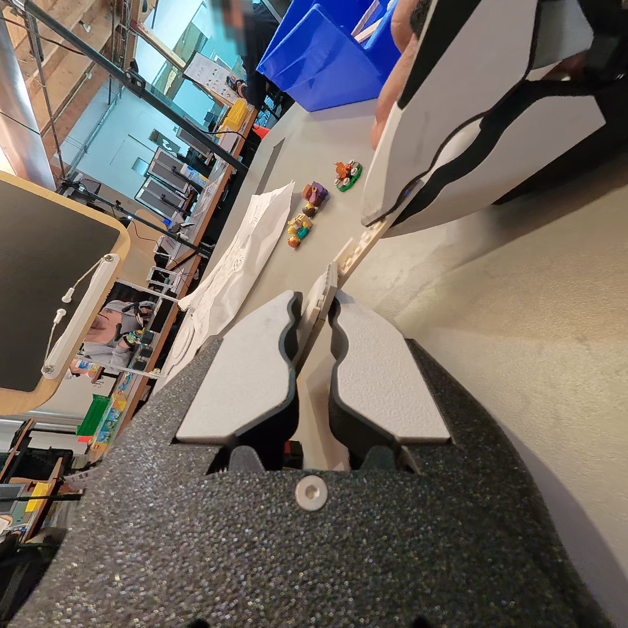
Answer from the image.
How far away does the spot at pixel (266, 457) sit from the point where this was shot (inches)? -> I'd say 6.4 in.
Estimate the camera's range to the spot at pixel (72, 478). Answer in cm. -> Approximately 306.0 cm.
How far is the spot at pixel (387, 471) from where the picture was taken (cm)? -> That's 5.3 cm.
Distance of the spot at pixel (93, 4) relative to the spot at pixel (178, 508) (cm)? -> Looks like 833.0 cm.
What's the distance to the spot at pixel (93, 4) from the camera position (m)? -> 4.752 m, roughly.
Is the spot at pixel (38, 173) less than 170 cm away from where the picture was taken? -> no
